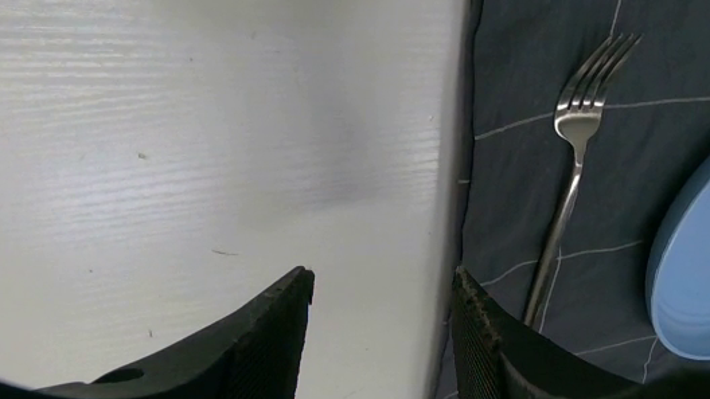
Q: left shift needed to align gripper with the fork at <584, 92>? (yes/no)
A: No.
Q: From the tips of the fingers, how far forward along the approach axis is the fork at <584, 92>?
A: 12.0cm.
